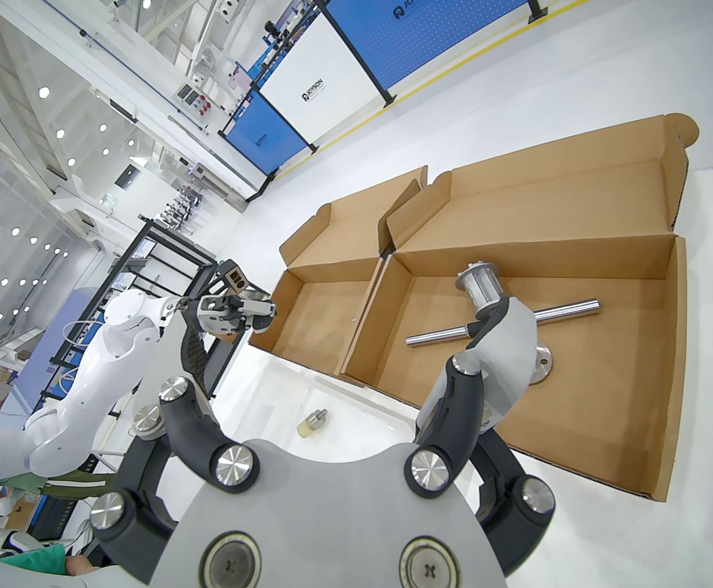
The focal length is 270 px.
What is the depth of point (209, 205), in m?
4.34
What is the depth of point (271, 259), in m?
2.71
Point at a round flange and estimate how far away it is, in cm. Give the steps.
Position in the image: (543, 364)
Edges: (540, 381), (546, 345)
Span in the image = sqrt((546 - 540)^2 + (381 - 345)^2) = 36 px
Actual span: about 4.0 cm
Distance from the camera = focal length * actual span / span in the image = 270 * 4.0 / 36 = 30.0 cm
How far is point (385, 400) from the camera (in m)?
0.40
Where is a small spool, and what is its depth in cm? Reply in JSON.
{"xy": [479, 280], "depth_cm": 34.5}
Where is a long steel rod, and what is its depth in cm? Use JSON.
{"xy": [587, 307], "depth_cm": 28.1}
